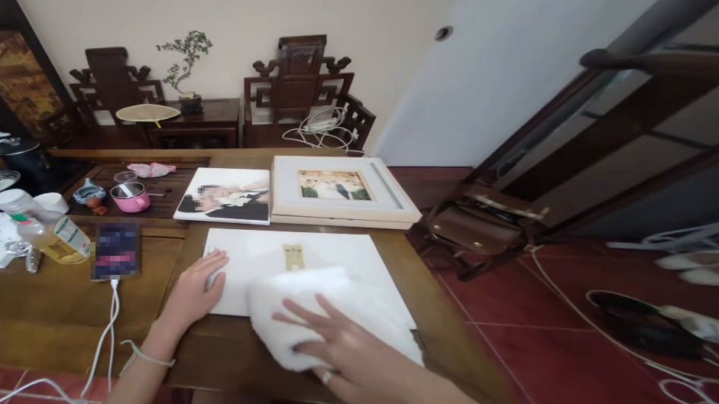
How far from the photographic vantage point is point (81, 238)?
0.268m

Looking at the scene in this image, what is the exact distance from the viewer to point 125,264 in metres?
0.274

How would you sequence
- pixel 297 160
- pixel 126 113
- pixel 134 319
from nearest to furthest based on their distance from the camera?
pixel 134 319
pixel 297 160
pixel 126 113

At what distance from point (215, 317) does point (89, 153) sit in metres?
0.925

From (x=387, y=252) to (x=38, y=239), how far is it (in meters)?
0.618

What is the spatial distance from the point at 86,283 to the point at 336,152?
85.3 cm

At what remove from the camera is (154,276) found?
1.036 feet

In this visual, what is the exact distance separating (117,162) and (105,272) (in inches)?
25.97

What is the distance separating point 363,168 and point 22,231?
29.26 inches

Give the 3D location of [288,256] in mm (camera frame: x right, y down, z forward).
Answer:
(-108, 127, 435)

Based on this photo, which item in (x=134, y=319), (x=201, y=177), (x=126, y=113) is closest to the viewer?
(x=134, y=319)

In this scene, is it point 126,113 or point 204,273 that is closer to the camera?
point 204,273

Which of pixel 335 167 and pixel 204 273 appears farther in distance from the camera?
pixel 335 167

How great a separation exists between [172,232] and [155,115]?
40.46 inches

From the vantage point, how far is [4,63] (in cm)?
57.8

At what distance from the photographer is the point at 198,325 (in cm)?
28.6

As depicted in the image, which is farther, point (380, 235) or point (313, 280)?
point (380, 235)

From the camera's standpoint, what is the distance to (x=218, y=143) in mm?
1478

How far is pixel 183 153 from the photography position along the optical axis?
73.2cm

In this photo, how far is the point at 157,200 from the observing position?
530mm

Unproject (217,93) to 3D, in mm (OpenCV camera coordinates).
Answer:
(-995, -1175, 1723)

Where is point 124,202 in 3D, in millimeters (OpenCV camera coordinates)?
(-512, 1, 416)

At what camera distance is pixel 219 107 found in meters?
1.203
